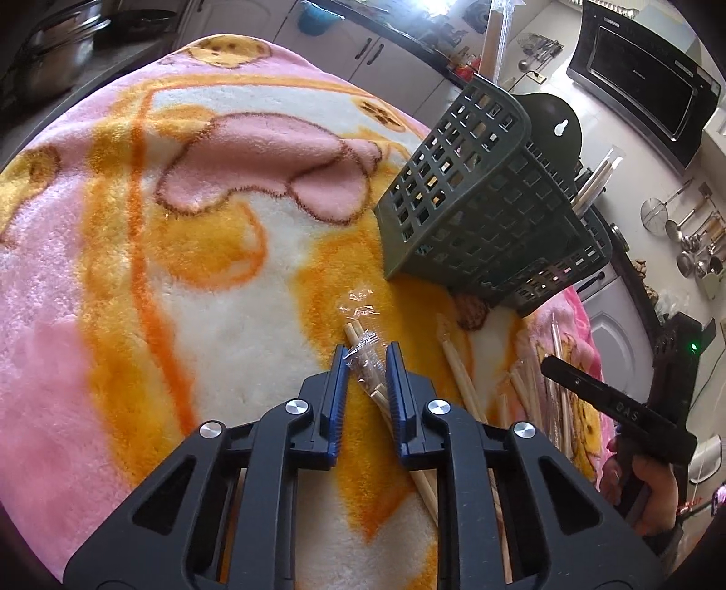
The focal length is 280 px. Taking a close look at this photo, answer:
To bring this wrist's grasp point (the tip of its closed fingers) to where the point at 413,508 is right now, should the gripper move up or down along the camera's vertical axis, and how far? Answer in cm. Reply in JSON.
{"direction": "down", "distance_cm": 6.3}

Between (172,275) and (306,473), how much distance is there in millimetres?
93

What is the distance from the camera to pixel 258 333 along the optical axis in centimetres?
10.5

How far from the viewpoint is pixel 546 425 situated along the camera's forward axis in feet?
0.593

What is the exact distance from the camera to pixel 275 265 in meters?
0.127

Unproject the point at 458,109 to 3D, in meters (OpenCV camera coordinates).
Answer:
(0.057, -0.106, 0.134)

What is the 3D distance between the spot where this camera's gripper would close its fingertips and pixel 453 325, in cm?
7.5

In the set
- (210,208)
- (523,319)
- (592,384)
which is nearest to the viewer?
(210,208)

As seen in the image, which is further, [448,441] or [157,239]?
[157,239]

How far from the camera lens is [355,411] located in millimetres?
109

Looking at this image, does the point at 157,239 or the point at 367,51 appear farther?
the point at 367,51

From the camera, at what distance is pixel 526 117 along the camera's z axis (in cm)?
9.0

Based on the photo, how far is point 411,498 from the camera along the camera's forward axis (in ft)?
0.320

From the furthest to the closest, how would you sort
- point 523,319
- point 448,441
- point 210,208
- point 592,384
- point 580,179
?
1. point 580,179
2. point 523,319
3. point 592,384
4. point 210,208
5. point 448,441

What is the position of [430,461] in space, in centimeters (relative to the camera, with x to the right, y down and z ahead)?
(1.9, 4.7, 6.5)

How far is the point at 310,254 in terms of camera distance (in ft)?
0.464

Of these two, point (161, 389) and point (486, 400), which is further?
point (486, 400)

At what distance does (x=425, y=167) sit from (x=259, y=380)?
0.147m

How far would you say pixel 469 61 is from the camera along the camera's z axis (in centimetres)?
116.6

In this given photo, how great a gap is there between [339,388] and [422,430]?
1.28 inches

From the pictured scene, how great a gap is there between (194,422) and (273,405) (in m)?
0.031

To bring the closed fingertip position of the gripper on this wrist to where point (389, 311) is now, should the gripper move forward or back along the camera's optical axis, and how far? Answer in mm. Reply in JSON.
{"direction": "forward", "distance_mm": 21}

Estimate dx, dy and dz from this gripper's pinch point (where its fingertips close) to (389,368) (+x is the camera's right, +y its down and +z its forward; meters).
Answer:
(0.011, -0.004, -0.025)

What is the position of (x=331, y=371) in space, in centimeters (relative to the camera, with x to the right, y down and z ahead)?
(-1.1, 3.0, 10.1)

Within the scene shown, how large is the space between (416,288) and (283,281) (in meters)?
0.086

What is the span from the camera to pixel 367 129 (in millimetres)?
287
